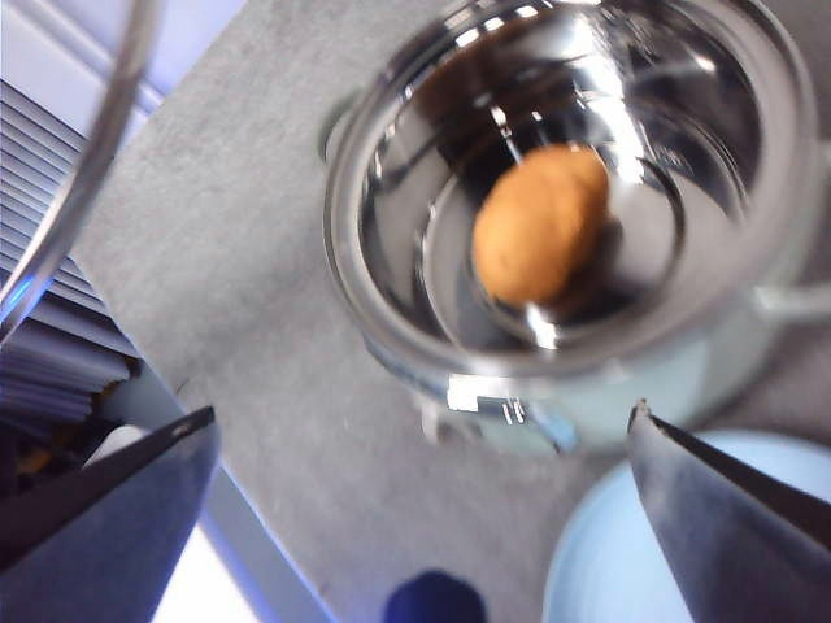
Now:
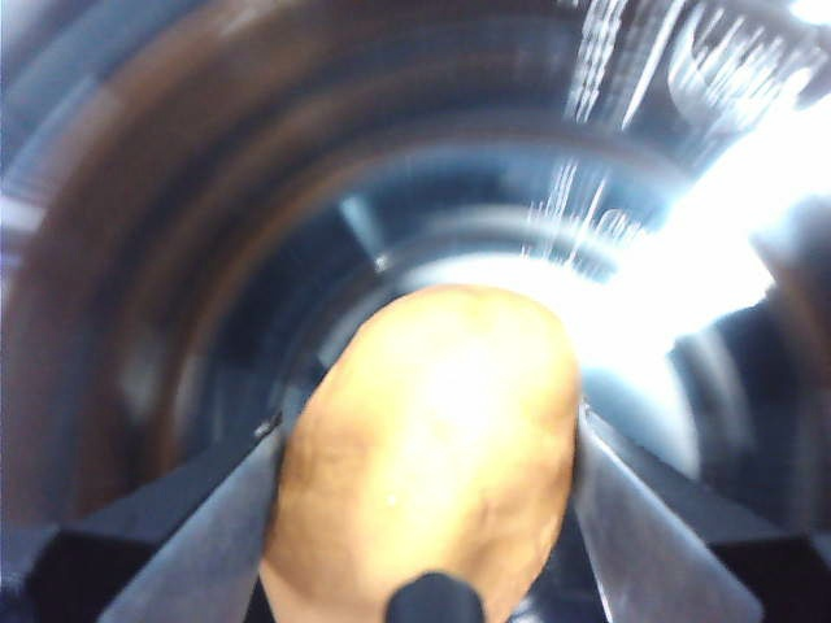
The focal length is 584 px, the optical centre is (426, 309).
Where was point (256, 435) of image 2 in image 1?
on the gripper
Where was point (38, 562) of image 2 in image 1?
on the gripper
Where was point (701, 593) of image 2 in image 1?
on the gripper
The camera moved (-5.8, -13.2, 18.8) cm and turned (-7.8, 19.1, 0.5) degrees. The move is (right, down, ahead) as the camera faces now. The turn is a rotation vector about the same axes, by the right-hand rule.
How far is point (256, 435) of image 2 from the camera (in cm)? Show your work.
In image 1: it moves with the camera, so can't triangulate
Depth by eye ≈ 11.7 cm
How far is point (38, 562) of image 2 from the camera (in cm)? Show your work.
In image 1: it moves with the camera, so can't triangulate
Depth by eye ≈ 6.2 cm
